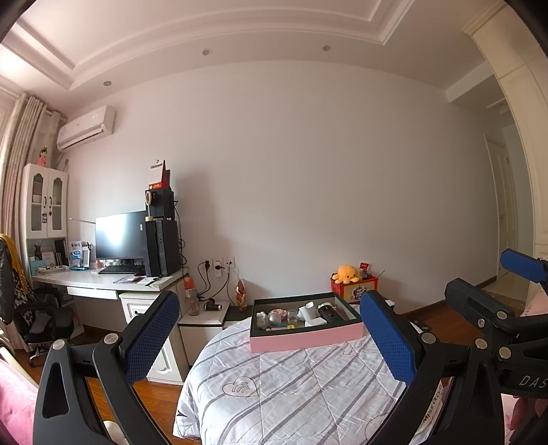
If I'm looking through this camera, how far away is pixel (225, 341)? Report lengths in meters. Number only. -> 0.50
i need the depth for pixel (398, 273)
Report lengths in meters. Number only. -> 1.69
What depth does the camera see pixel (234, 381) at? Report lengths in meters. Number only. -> 0.33
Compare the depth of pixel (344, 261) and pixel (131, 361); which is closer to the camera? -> pixel (131, 361)
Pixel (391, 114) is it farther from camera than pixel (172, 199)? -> yes
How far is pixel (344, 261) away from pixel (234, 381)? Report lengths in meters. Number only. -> 1.47
